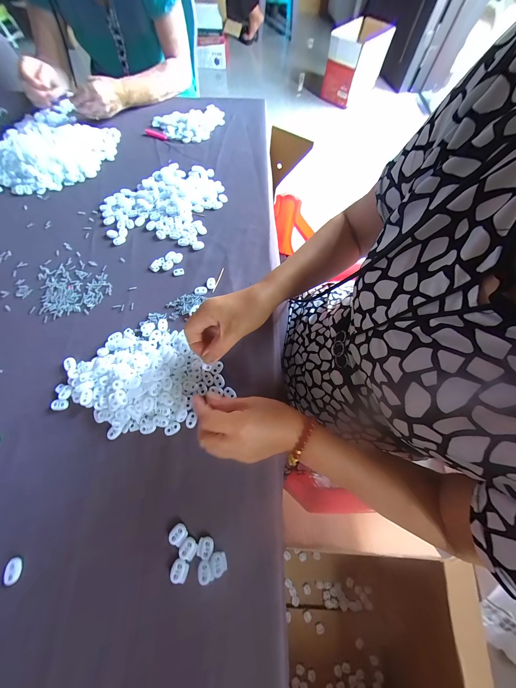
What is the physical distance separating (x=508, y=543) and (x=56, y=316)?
0.602m

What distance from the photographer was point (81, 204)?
48.9cm

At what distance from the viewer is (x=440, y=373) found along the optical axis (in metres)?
0.187

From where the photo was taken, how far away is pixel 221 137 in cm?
61.5

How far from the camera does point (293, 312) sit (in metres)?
0.480

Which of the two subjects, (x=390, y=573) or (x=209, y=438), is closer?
(x=209, y=438)

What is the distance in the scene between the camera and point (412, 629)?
640 mm

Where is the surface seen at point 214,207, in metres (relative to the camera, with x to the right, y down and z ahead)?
(-0.096, -0.302, 0.506)

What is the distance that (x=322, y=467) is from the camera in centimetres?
28.6

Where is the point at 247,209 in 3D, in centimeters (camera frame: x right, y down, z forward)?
(-2.5, -30.2, 51.1)

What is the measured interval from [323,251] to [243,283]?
0.526ft

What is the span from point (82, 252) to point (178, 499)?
18.60 inches

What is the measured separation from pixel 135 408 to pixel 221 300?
0.199m

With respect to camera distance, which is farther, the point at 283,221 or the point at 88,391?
the point at 283,221

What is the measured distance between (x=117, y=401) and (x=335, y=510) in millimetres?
350

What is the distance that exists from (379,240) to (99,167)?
652 millimetres

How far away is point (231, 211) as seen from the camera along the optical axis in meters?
0.507

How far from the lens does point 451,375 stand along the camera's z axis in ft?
0.588

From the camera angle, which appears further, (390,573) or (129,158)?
(390,573)

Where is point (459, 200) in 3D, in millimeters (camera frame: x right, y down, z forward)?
(153, -109, 174)

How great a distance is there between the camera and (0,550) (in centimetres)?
29.1

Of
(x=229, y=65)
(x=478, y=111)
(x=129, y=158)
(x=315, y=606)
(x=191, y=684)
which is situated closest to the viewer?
(x=478, y=111)

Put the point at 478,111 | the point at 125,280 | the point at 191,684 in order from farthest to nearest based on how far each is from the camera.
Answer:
the point at 125,280 → the point at 191,684 → the point at 478,111
